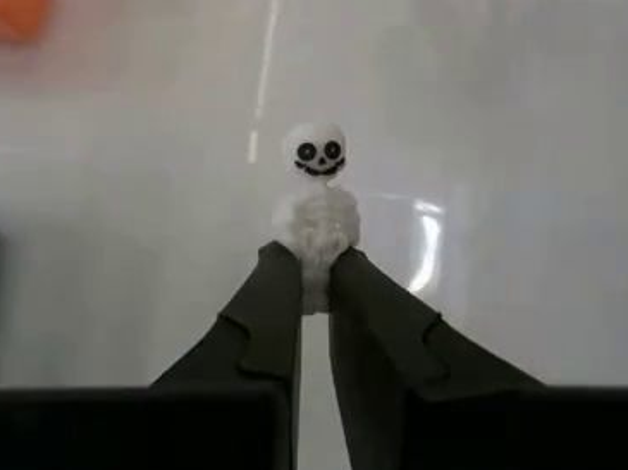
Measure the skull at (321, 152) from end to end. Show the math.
Physical size ≈ 1.1 cm
Endpoints: (283, 152), (344, 152)
Apparent size = 344 − 283 = 61 px
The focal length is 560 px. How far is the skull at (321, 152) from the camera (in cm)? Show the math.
Depth = focal length × physical size ÷ apparent size = 560 × 1.1 ÷ 61 = 10.1 cm
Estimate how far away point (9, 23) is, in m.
0.26
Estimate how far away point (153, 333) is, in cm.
26.1
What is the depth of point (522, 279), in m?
0.25
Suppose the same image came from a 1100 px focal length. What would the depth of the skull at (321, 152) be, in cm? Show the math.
Depth = focal length × physical size ÷ apparent size = 1100 × 1.1 ÷ 61 = 19.8 cm
